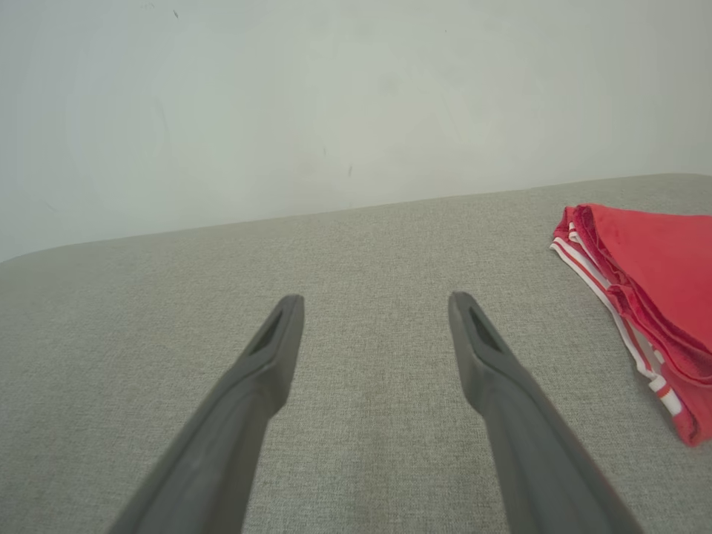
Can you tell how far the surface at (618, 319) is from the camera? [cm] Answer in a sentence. I'd estimate 21.7 cm.
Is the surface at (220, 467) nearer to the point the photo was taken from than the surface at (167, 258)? yes
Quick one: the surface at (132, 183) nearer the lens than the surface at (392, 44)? no
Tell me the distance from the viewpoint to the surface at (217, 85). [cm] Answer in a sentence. The surface at (217, 85) sits about 56.3 cm away.
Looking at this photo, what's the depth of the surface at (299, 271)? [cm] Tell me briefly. Estimated at 34.3 cm.
